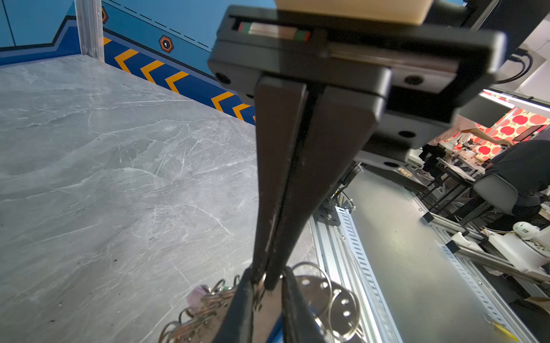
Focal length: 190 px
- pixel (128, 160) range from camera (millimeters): 353
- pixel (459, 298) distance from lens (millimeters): 454
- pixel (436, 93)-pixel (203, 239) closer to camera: pixel (436, 93)
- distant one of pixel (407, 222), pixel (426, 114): pixel (407, 222)
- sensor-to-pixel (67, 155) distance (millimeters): 313
